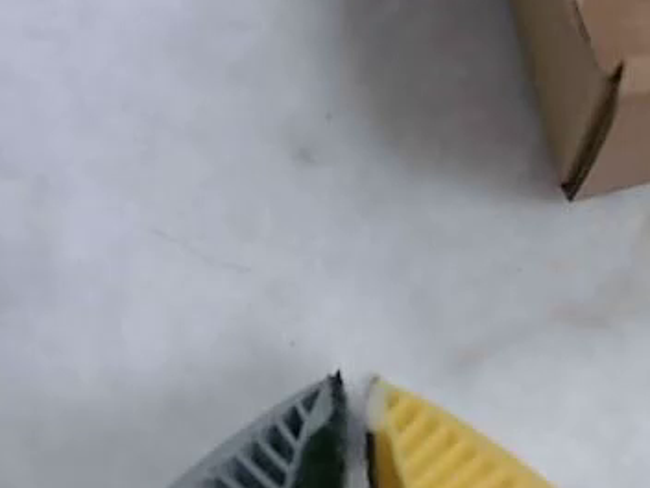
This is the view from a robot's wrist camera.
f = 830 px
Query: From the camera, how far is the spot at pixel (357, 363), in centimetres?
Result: 16.0 cm from the camera.
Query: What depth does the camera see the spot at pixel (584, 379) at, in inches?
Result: Roughly 6.0 in.
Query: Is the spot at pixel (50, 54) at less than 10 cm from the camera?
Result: no
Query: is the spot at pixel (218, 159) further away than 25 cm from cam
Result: no
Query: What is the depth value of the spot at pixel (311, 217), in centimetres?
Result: Approximately 16.8 cm.
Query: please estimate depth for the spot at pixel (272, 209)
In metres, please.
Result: It's roughly 0.169 m from the lens.
